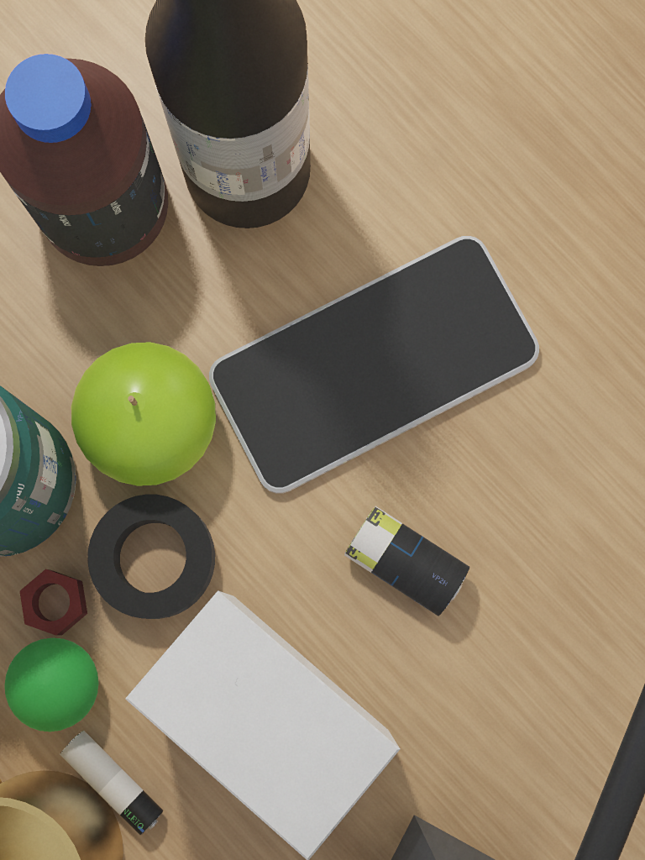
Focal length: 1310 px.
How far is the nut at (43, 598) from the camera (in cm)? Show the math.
True size ≈ 3.1 cm
Edges: (19, 590), (86, 614)
Apparent size = √((86 - 19)² + (614 - 590)²) = 71 px
Distance = focal length × true size / apparent size = 1310 × 3.1 / 71 = 57.2 cm
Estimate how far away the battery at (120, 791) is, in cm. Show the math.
True size ≈ 5.1 cm
Edges: (70, 741), (154, 825)
Apparent size = √((154 - 70)² + (825 - 741)²) = 119 px
Distance = focal length × true size / apparent size = 1310 × 5.1 / 119 = 56.1 cm
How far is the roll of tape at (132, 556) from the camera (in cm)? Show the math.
True size ≈ 5.6 cm
Edges: (87, 556), (214, 556)
Apparent size = 214 - 87 = 127 px
Distance = focal length × true size / apparent size = 1310 × 5.6 / 127 = 57.8 cm
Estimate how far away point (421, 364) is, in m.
0.599
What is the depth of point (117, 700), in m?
0.585
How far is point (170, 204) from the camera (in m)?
0.619
